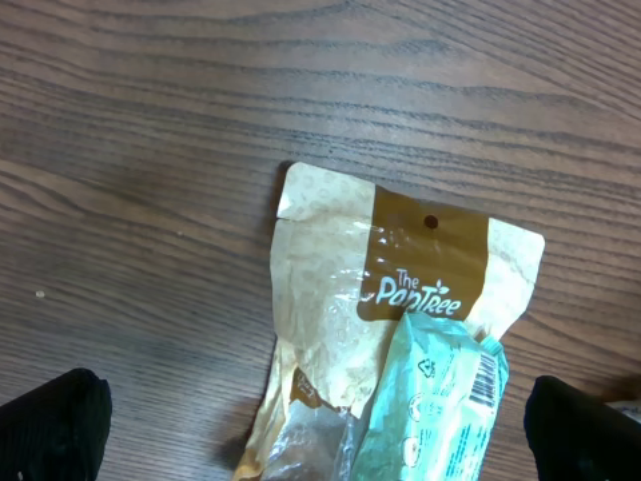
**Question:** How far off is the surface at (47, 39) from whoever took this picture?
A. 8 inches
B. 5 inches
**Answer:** A.

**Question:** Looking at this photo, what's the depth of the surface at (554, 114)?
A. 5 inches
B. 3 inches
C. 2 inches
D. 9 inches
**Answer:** D.

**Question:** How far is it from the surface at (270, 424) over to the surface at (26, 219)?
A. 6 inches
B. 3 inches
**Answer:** A.

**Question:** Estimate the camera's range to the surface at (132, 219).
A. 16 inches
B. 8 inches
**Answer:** B.

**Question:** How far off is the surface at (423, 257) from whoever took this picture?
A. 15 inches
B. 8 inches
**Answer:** B.

